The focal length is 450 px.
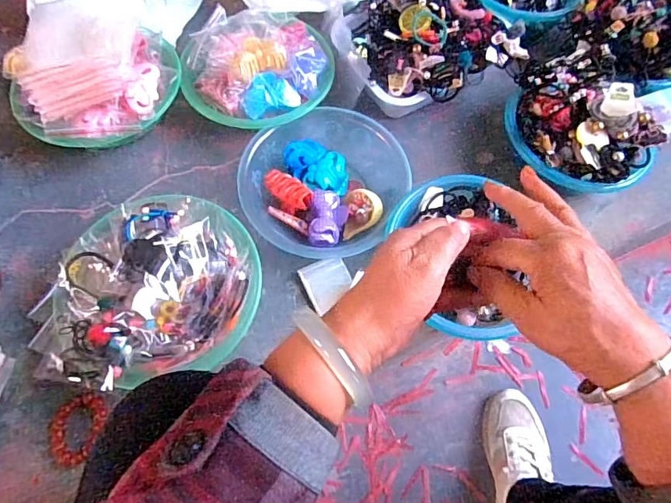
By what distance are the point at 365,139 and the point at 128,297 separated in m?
0.399

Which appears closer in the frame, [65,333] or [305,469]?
[305,469]

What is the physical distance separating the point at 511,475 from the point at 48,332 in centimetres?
62.9

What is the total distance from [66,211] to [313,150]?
0.375 metres

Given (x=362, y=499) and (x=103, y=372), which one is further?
(x=362, y=499)

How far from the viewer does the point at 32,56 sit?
2.058ft

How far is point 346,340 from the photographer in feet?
0.902

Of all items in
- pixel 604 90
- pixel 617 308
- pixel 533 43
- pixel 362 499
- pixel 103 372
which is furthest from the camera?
pixel 533 43

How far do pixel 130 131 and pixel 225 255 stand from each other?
25.4 cm

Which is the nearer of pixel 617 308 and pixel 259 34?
pixel 617 308

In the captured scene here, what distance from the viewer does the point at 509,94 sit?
69.5 cm

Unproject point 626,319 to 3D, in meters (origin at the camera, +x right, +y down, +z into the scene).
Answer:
(0.164, 0.038, 0.251)

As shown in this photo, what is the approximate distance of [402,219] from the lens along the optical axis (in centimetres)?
61.2

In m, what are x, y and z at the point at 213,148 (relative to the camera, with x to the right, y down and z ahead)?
(-0.196, -0.169, 0.722)

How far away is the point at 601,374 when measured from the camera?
0.832 feet

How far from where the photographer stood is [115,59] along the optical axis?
0.609 m

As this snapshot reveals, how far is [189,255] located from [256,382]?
0.316 m

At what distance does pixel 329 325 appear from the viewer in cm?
28.1

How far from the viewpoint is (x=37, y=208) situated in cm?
67.8

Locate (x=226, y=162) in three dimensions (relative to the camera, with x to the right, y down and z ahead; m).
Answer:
(-0.173, -0.143, 0.712)

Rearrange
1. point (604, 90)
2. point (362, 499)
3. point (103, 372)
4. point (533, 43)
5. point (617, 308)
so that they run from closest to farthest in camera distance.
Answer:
1. point (617, 308)
2. point (103, 372)
3. point (604, 90)
4. point (362, 499)
5. point (533, 43)

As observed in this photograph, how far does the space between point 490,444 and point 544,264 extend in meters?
0.544

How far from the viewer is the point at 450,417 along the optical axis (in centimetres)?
76.4
